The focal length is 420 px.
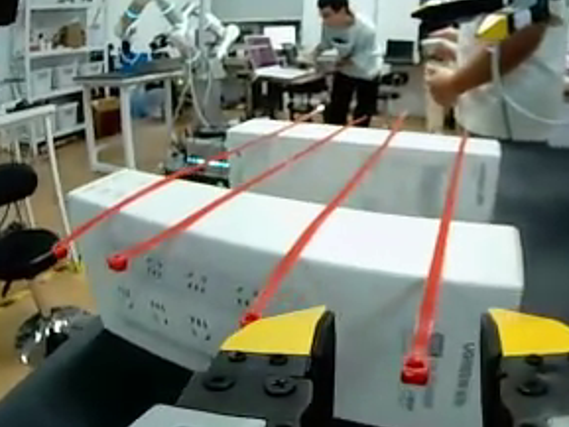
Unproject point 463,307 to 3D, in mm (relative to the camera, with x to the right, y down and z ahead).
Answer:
(73, 43, 163)

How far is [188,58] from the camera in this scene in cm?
282.6

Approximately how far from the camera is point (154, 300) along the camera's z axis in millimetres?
260

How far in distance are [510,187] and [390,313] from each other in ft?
1.556

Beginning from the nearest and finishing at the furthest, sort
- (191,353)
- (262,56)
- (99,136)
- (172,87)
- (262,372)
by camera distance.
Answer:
(262,372) < (191,353) < (262,56) < (99,136) < (172,87)

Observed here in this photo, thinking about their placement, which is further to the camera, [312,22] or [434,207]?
[312,22]

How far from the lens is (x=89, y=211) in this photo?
26.1cm

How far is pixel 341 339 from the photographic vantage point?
199 millimetres

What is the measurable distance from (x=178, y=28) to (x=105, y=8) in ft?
8.475

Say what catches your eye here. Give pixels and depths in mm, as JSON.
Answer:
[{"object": "front-most strip", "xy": [416, 368], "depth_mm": 110}]

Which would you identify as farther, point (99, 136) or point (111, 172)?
point (99, 136)

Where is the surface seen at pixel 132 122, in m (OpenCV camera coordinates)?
(-2.058, -1.070, 5.204)

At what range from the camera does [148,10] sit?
4931 mm

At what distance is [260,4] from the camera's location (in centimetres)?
555.1

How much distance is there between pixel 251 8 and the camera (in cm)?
564.0

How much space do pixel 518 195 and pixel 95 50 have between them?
16.514ft

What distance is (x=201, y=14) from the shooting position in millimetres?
2969

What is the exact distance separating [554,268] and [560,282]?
0.091 feet
